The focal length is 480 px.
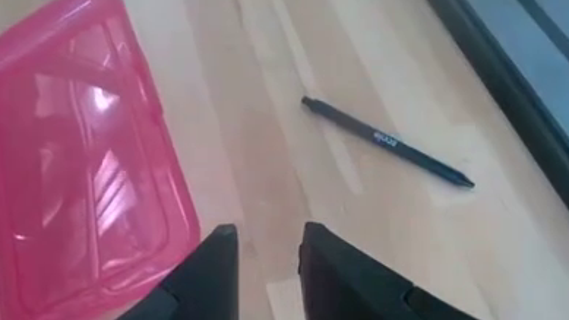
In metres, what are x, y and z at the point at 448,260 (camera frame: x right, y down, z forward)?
(0.111, 0.070, 0.341)

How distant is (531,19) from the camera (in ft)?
7.391

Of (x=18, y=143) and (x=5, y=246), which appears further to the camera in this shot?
(x=18, y=143)

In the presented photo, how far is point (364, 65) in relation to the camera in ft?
1.436

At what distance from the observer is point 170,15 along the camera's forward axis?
17.04 inches

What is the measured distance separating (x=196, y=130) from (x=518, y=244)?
0.817ft

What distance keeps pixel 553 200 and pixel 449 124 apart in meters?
0.095

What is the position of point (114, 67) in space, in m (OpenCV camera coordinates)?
(-0.110, -0.060, 0.296)

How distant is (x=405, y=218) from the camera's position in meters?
0.355

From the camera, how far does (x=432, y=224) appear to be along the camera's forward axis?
0.356 m

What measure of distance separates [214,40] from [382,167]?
0.605ft

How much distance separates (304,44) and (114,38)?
0.630 ft

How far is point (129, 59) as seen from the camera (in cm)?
28.7

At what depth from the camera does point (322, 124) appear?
1.280ft

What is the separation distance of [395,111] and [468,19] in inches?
5.29

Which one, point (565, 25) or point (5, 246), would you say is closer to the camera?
point (5, 246)

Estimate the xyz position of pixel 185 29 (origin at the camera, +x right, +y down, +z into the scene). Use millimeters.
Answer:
(-91, -118, 425)

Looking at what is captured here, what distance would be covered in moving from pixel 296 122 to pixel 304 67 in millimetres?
62

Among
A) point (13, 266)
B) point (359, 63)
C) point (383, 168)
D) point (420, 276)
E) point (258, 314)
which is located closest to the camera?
point (13, 266)

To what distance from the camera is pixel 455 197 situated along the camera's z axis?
37.3 cm

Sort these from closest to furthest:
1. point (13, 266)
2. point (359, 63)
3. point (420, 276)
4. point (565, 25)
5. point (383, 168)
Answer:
point (13, 266) < point (420, 276) < point (383, 168) < point (359, 63) < point (565, 25)

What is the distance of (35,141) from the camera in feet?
0.998

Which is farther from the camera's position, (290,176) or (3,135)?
(290,176)
